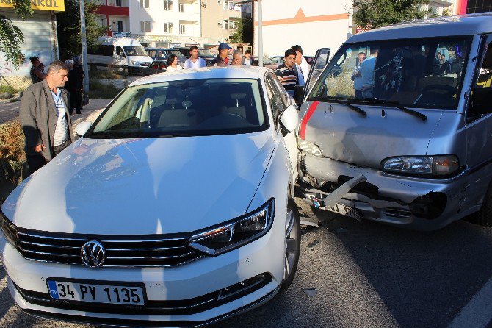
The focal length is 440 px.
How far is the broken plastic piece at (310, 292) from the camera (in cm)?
347.5
